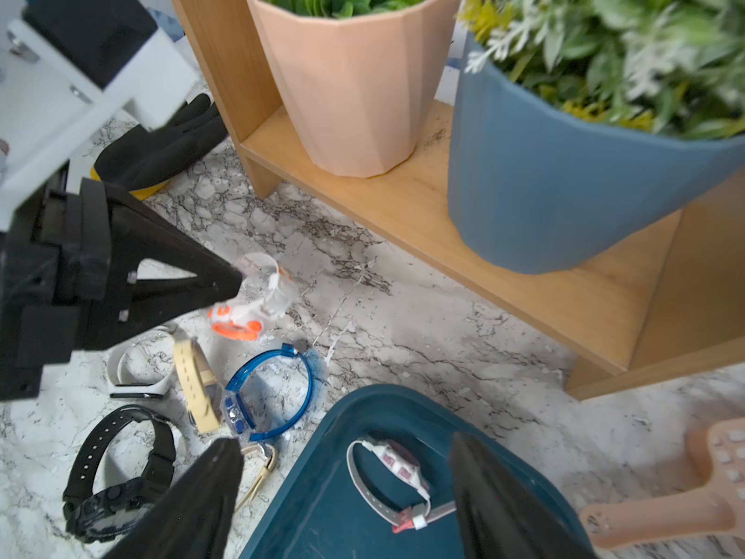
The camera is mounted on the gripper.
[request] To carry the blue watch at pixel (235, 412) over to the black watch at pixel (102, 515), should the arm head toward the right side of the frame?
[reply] no
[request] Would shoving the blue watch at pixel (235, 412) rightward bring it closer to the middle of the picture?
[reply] yes
